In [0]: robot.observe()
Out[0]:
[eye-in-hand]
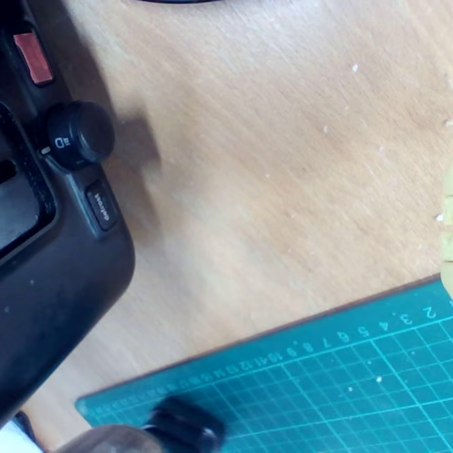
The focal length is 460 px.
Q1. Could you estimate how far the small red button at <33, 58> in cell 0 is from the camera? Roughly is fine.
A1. The depth is 23 cm.

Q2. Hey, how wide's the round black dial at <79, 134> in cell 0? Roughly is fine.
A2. Somewhere near 3 cm.

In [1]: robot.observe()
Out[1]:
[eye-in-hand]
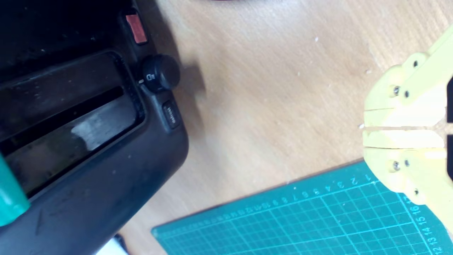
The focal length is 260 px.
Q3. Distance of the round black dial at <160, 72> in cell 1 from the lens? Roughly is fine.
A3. Roughly 23 cm from the viewpoint.

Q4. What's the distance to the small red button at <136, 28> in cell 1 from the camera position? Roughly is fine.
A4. Maybe 23 cm.

